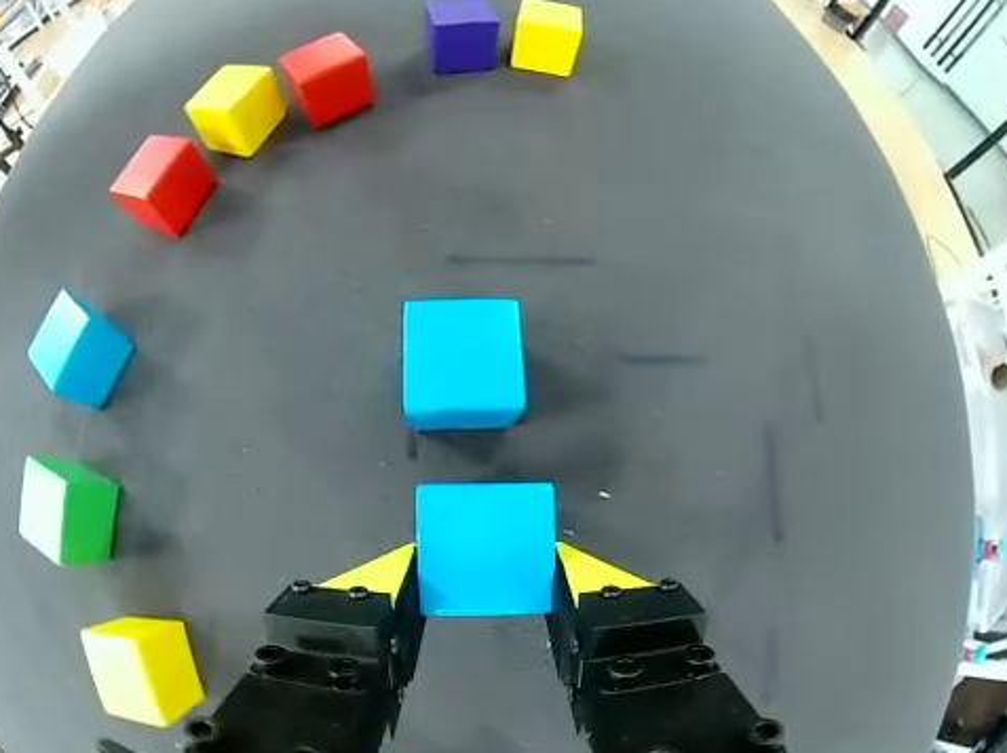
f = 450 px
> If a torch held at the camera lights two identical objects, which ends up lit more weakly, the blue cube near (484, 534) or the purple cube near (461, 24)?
The purple cube
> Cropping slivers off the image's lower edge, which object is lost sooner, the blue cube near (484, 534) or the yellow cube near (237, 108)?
The blue cube
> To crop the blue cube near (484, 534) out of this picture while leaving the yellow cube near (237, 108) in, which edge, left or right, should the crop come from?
Right
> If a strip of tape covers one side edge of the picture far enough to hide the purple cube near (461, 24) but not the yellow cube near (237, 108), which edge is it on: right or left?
Right
